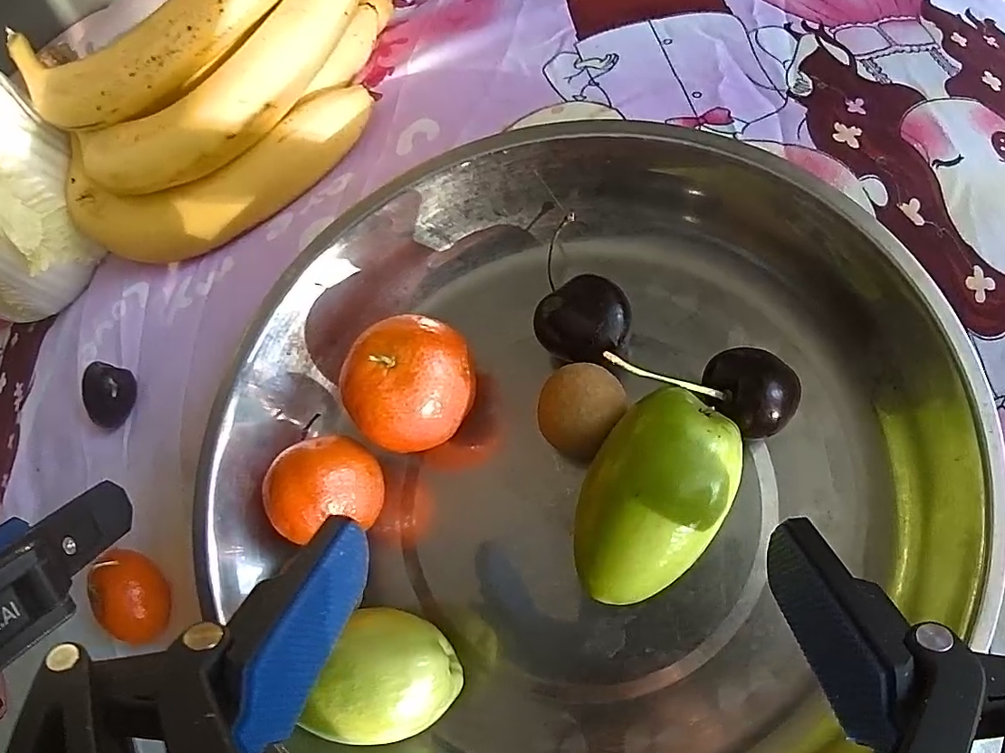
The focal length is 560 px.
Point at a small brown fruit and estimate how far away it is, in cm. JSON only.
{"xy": [580, 412], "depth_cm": 14.9}
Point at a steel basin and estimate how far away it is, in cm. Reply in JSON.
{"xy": [942, 377], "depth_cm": 12.7}
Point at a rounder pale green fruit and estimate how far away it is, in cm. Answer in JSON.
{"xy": [384, 671], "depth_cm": 12.1}
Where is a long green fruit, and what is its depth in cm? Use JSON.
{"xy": [659, 490], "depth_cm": 12.5}
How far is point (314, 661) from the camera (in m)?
0.079
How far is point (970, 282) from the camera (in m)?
0.157
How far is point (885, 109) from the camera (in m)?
0.187
